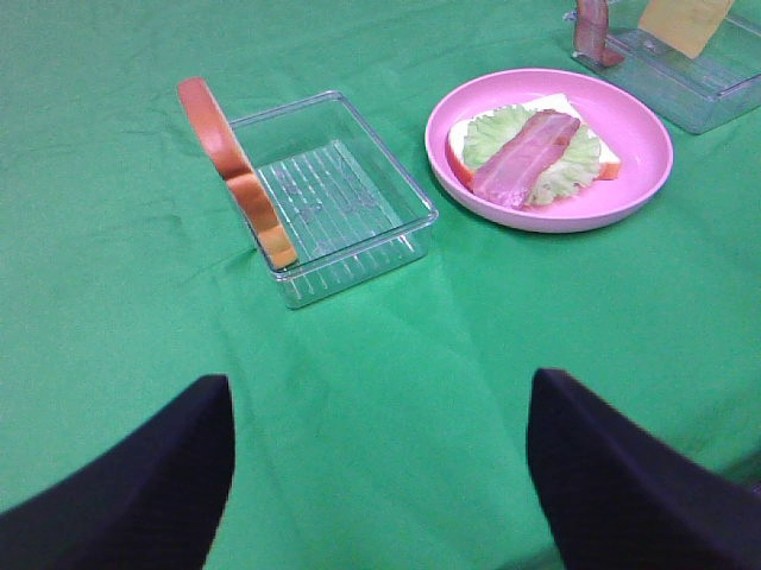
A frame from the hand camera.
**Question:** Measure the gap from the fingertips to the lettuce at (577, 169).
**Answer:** 0.422 meters in a straight line.

